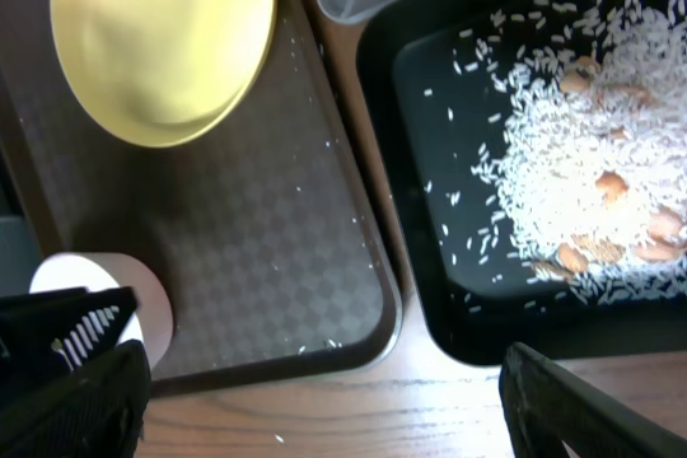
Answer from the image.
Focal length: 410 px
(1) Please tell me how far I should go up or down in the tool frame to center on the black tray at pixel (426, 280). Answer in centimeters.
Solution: 5.2 cm down.
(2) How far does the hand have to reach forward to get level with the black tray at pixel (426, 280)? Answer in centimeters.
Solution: 12.7 cm.
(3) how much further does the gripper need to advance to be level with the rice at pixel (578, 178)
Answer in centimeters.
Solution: 13.2 cm.
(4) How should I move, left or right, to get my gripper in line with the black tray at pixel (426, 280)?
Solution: Right.
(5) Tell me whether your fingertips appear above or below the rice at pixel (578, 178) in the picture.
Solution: Below.
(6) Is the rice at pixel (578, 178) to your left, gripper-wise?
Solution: No.
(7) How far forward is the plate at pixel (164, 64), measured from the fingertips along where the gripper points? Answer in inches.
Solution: 9.6 in.
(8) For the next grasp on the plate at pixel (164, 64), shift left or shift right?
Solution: Left.
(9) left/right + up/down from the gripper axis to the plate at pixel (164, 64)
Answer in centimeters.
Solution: 11.2 cm left, 5.5 cm up.
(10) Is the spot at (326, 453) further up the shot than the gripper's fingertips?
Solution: No.
